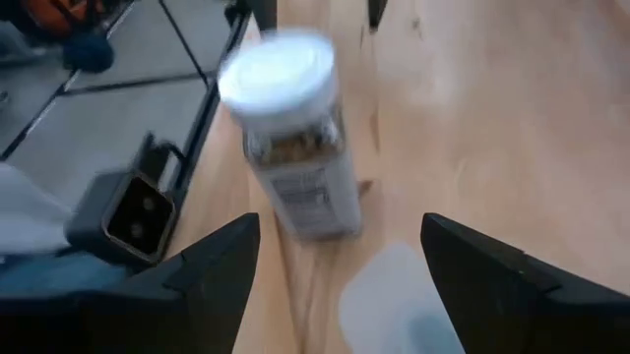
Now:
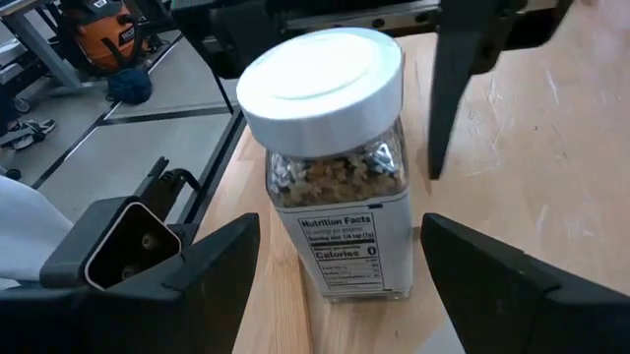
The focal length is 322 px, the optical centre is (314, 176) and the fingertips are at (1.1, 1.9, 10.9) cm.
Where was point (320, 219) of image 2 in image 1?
[285, 177]
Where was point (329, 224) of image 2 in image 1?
[293, 180]
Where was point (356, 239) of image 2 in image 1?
[313, 190]
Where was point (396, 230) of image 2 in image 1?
[343, 183]
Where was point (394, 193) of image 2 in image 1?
[336, 155]
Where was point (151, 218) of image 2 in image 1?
[148, 187]
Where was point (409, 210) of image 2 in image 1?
[351, 168]
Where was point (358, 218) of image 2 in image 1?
[313, 175]
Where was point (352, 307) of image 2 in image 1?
[316, 242]
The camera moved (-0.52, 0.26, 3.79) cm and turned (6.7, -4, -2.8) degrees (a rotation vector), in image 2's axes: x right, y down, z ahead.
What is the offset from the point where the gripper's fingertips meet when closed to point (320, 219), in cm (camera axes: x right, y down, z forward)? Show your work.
Match in image 1: (285, 177)
Lens distortion: small
With the camera's turn undone = (285, 177) rotated by (-6.7, 4, 2.8) degrees = (307, 214)
Disparity in x = 307 - 320 = -13 px
Pixels from centre = 307 - 314 = -7 px
Depth = (focal length × move right - pixels from centre × move ahead) / disparity = (322 × (-0.52) - (-7) × 3.79) / (-13) = (-167.44 - (-26.53)) / (-13) = -140.91 / (-13) = 10.8 cm
Right of the camera = (x - centre x) × depth / focal length = (320 - 314) × 10.8 / 322 = 0.2 cm
Down from the camera = (y - centre y) × depth / focal length = (219 - 176) × 10.8 / 322 = 1.4 cm
From the fingertips = (right, down, depth) - fingertips = (0.2, 1.4, 10.8) - (1.1, 1.9, 10.9) = (-0.9, -0.5, -0.1) cm
Between the fingers? yes
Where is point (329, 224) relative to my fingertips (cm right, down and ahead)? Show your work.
Match in image 1: (293, 180)
Lens distortion: small
With the camera's turn undone = (293, 180) rotated by (-6.7, 4, 2.8) degrees = (314, 217)
Disparity in x = 314 - 329 = -15 px
Pixels from centre = 314 - 314 = 0 px
Depth = (focal length × move right - pixels from centre × move ahead) / disparity = (322 × (-0.52) - 0 × 3.79) / (-15) = (-167.44 - 0) / (-15) = -167.44 / (-15) = 11.2 cm
Right of the camera = (x - centre x) × depth / focal length = (329 - 314) × 11.2 / 322 = 0.5 cm
Down from the camera = (y - centre y) × depth / focal length = (224 - 176) × 11.2 / 322 = 1.7 cm
From the fingertips = (right, down, depth) - fingertips = (0.5, 1.7, 11.2) - (1.1, 1.9, 10.9) = (-0.6, -0.2, 0.3) cm
Between the fingers? yes
